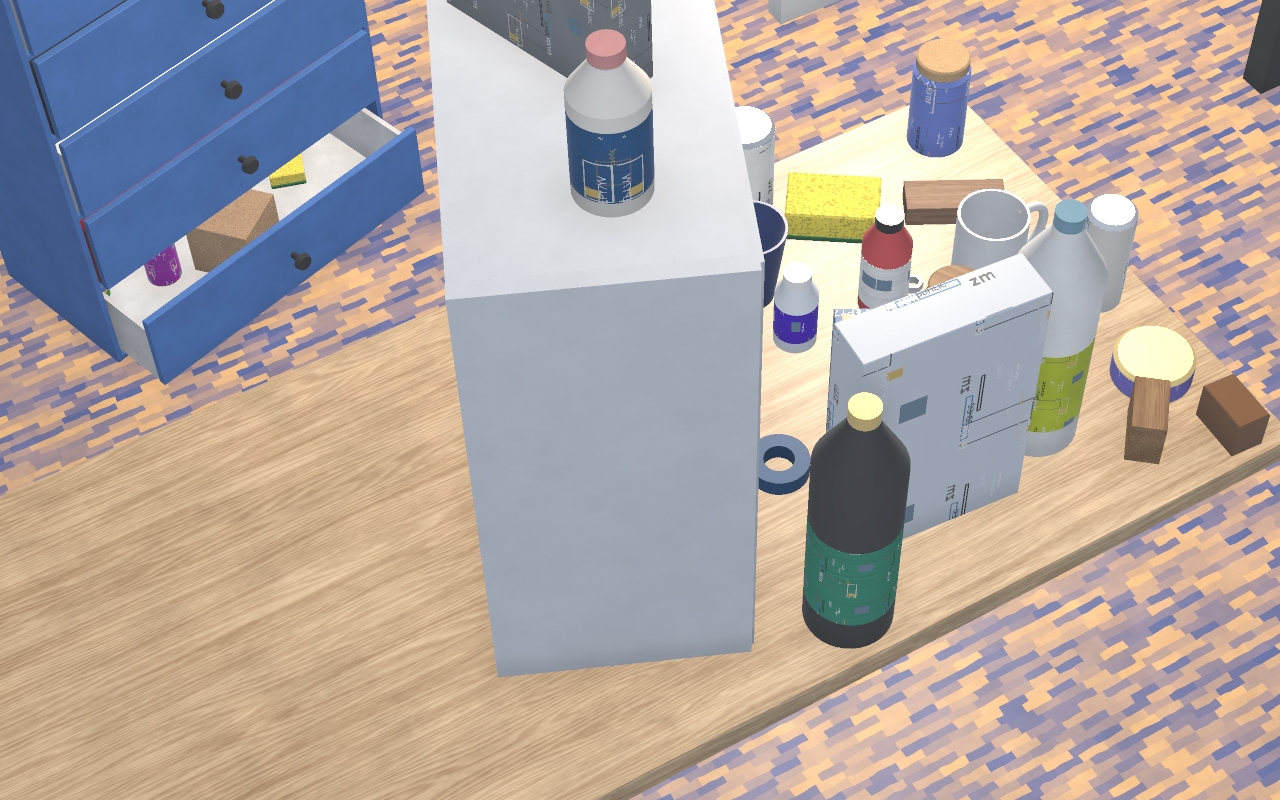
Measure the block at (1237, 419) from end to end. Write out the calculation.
True size ~ 7.9 cm
Endpoints: (1207, 384), (1258, 444)
Size in pixels = sqrt((1258 - 1207)**2 + (444 - 384)**2) = 79 px
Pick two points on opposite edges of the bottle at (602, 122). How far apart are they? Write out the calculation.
True size ~ 6.5 cm
Endpoints: (566, 124), (652, 121)
Size in pixels = sqrt((652 - 566)**2 + (124 - 121)**2) = 86 px
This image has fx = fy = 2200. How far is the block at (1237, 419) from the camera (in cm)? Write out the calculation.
Distance = focal length * true size / size in pixels = 2200 * 7.9 / 79 = 220.0 cm
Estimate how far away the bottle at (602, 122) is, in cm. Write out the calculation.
Distance = focal length * true size / size in pixels = 2200 * 6.5 / 86 = 166.3 cm
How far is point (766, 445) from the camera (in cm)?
221.8
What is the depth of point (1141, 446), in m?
2.20
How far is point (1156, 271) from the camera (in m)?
3.36
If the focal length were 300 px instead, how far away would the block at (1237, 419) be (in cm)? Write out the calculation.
Distance = focal length * true size / size in pixels = 300 * 7.9 / 79 = 30.0 cm
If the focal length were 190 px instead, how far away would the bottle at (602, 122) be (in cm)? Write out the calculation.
Distance = focal length * true size / size in pixels = 190 * 6.5 / 86 = 14.4 cm
